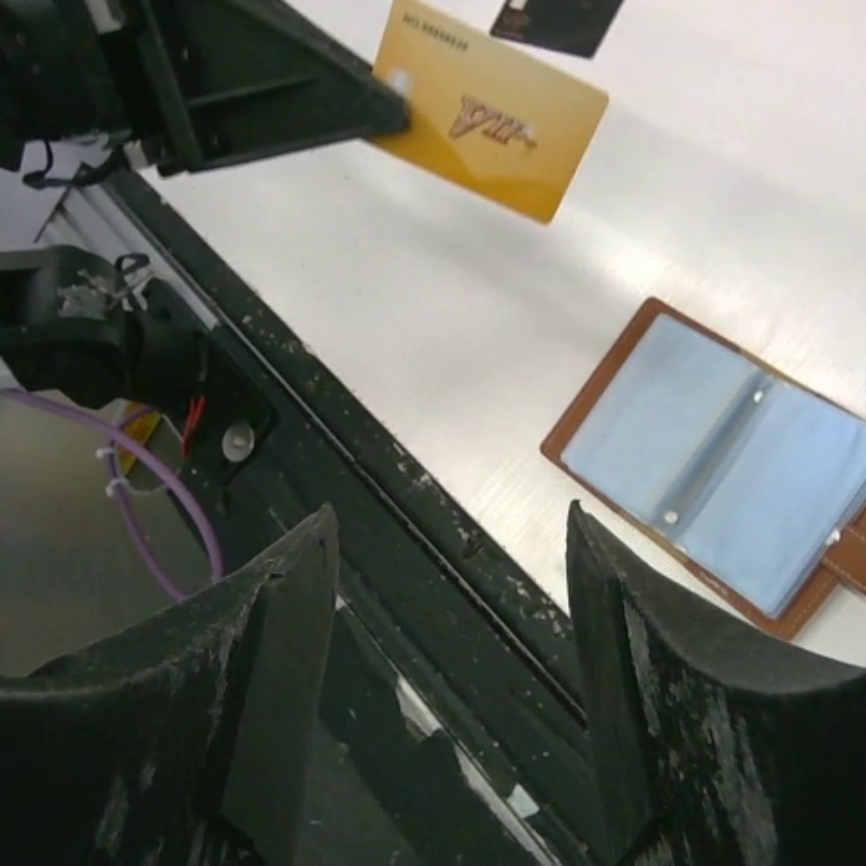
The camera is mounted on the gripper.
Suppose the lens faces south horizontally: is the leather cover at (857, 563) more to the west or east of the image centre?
West.
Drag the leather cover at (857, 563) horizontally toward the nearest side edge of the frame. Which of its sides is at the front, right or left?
Right.
